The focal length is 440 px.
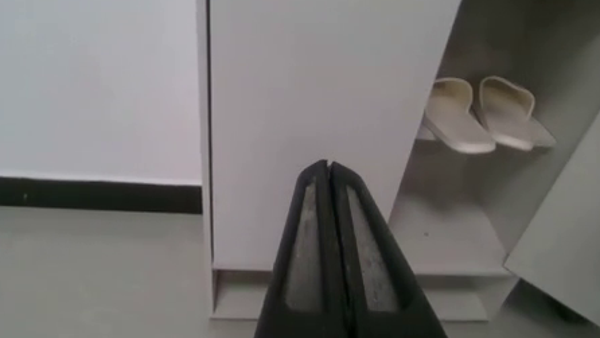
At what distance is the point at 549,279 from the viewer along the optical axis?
2.109 ft

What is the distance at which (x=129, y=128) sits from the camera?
770 millimetres

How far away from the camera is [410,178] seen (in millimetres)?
825

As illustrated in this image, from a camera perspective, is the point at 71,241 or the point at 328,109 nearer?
the point at 328,109

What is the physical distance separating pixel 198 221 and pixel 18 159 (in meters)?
0.338

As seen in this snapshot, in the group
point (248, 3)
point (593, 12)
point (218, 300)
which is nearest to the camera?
point (248, 3)

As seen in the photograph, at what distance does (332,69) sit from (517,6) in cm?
42.6

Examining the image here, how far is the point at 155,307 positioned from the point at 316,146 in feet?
1.366

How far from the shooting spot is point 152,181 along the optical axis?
0.837 m

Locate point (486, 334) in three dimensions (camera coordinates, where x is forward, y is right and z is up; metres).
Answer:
(0.747, 0.319, -0.283)

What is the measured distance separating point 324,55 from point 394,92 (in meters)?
0.087

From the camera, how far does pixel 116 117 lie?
75.8 centimetres

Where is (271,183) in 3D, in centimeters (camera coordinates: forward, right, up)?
(52.2, -3.4, -1.8)

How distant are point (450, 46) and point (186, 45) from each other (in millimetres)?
415

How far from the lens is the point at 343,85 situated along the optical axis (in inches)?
17.91

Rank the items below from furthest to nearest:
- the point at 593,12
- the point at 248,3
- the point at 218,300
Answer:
the point at 218,300 → the point at 593,12 → the point at 248,3

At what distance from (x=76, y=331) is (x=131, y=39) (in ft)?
1.497

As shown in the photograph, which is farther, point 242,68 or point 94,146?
point 94,146

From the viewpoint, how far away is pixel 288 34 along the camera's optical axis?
0.415 meters

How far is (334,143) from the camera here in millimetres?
498

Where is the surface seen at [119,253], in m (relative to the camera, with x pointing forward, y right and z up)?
(0.784, -0.325, -0.152)

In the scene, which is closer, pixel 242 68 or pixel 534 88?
pixel 242 68

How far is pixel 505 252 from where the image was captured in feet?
2.363
